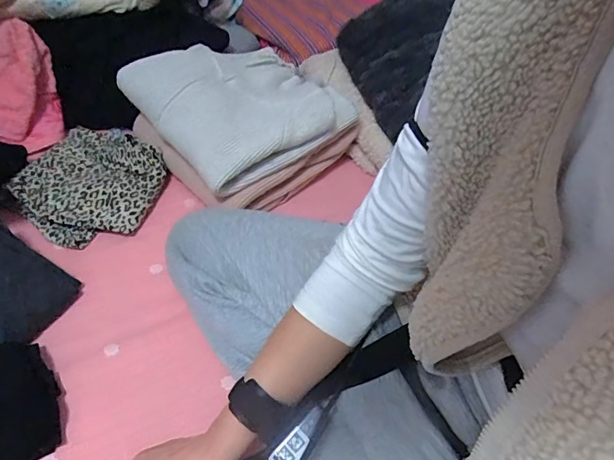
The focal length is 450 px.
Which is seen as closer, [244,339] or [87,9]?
[244,339]

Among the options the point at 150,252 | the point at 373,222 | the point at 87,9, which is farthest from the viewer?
the point at 87,9

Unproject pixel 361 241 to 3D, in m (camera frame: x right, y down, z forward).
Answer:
(0.046, 0.010, 0.392)

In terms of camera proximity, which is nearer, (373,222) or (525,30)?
(525,30)

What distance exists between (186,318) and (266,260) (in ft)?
0.56

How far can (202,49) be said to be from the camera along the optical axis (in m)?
0.78

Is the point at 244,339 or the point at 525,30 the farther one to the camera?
the point at 244,339

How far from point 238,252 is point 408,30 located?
535 mm

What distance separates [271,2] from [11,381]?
39.07 inches

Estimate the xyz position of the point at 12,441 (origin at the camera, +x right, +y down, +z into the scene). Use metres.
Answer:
(-0.321, 0.231, 0.466)

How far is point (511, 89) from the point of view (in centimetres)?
24.8

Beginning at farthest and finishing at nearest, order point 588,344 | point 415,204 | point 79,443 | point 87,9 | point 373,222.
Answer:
point 87,9 > point 79,443 > point 373,222 > point 415,204 > point 588,344

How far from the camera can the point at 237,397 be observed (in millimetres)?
419

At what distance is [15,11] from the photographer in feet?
2.43

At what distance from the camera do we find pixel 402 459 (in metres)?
0.39

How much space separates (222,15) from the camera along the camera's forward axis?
3.366ft

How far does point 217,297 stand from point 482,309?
1.017 ft

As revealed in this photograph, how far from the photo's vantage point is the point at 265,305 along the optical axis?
1.592 ft

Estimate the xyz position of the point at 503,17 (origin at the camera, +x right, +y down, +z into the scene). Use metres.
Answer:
(0.099, -0.108, 0.235)

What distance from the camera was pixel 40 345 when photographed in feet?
1.80

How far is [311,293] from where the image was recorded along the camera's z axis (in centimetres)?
42.2

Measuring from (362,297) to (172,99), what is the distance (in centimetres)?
44.2

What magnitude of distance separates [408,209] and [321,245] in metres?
0.18
